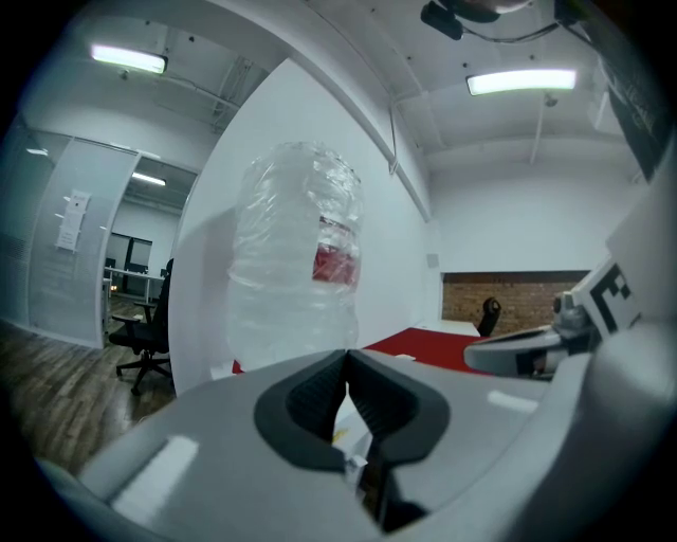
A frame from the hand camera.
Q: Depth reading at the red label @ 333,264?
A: ~24 cm
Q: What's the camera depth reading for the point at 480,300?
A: ~174 cm
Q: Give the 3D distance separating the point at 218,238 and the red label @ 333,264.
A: ~30 cm
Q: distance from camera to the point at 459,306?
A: ~191 cm
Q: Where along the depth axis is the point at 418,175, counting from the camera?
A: ~166 cm
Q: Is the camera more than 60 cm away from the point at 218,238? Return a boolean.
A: false
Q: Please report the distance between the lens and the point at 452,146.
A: ~167 cm
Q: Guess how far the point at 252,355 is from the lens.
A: ~21 cm
